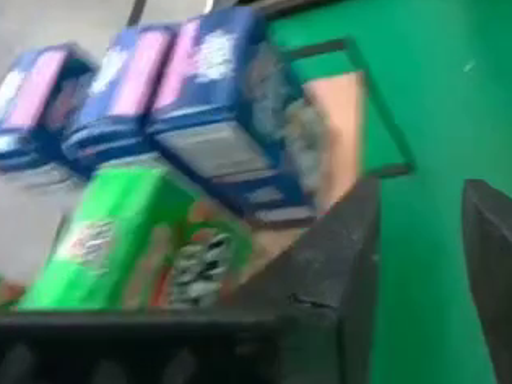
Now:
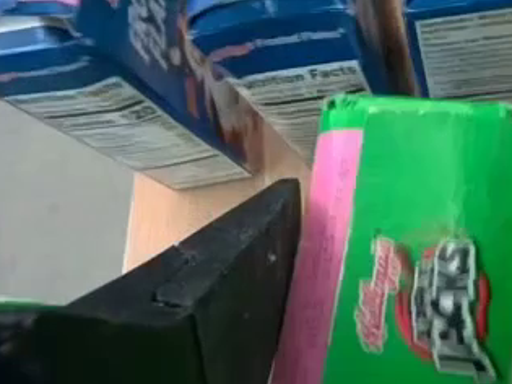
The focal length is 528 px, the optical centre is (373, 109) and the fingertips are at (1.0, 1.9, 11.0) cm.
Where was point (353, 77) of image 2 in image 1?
[163, 160]
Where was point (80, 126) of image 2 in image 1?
[40, 193]
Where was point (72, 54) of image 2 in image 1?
[27, 152]
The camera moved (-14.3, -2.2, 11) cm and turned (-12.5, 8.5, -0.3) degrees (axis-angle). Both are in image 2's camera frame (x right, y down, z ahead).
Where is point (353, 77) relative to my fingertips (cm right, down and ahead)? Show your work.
In image 1: (163, 160)
Lens distortion: small
Corrected for the turn = (163, 160) rotated by (12.5, -8.5, 0.3) degrees = (65, 42)
Shift in x = 65 - 353 = -288 px
Pixels from centre = 65 - 373 = -308 px
Depth = (focal length × move right - pixels from centre × move ahead) / shift = (528 × (-14.3) - (-308) × 11) / (-288) = (-7550.4 - (-3388)) / (-288) = -4162.4 / (-288) = 14.5 cm
Right of the camera = (x - centre x) × depth / focal length = (353 - 373) × 14.5 / 528 = -0.5 cm
Down from the camera = (y - centre y) × depth / focal length = (77 - 109) × 14.5 / 528 = -0.9 cm
From the fingertips = (right, down, depth) - fingertips = (-0.5, -0.9, 14.5) - (1.0, 1.9, 11.0) = (-1.5, -2.8, 3.5) cm
Between the fingers? no
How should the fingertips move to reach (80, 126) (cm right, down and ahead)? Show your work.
In image 1: (40, 193)
Lens distortion: small
Corrected for the turn = (40, 193) rotated by (12.5, -8.5, 0.3) degrees = (-77, 78)
Shift in x = -77 - 80 = -157 px
Pixels from centre = -77 - 373 = -450 px
Depth = (focal length × move right - pixels from centre × move ahead) / shift = (528 × (-14.3) - (-450) × 11) / (-157) = (-7550.4 - (-4950)) / (-157) = -2600.4 / (-157) = 16.6 cm
Right of the camera = (x - centre x) × depth / focal length = (80 - 373) × 16.6 / 528 = -9.2 cm
Down from the camera = (y - centre y) × depth / focal length = (126 - 109) × 16.6 / 528 = 0.5 cm
From the fingertips = (right, down, depth) - fingertips = (-9.2, 0.5, 16.6) - (1.0, 1.9, 11.0) = (-10.2, -1.4, 5.6) cm
Between the fingers? no
